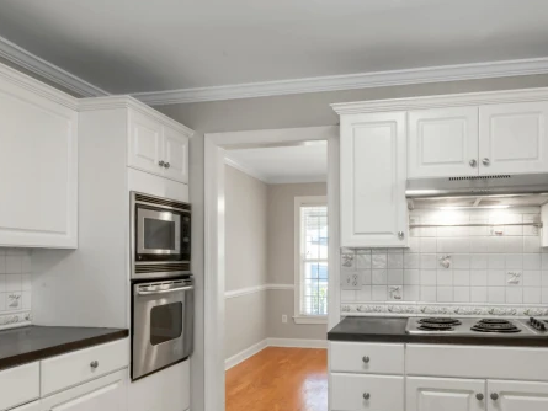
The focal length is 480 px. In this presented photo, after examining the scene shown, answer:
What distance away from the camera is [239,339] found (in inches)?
224

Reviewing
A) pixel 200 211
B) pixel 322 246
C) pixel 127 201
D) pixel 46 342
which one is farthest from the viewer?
pixel 322 246

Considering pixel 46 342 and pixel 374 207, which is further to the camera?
pixel 374 207

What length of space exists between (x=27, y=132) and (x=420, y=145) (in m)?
2.03

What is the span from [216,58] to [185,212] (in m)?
1.00

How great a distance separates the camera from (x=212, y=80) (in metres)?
3.36

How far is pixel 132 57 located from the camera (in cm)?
304

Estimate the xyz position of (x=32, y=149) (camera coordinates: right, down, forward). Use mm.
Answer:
(-1185, -267, 2568)

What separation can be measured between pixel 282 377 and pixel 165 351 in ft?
7.58

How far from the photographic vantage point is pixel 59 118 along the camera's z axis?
9.06 ft

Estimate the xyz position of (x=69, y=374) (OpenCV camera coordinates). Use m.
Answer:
(-0.93, 0.78, 2.26)

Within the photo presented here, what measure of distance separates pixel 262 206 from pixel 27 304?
13.5 feet

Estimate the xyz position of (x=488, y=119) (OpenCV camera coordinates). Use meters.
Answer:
(1.18, -0.47, 2.61)

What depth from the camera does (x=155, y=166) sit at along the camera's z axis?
3.05m

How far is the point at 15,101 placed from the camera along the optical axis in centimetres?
247

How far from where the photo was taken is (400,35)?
2.61 metres

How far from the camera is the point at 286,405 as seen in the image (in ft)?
13.1

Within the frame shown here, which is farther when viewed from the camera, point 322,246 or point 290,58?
point 322,246

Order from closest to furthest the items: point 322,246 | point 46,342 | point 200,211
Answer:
point 46,342 < point 200,211 < point 322,246

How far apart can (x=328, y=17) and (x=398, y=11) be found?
34 cm

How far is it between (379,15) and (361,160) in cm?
78

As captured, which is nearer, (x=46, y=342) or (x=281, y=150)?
(x=46, y=342)

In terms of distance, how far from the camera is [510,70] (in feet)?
9.41
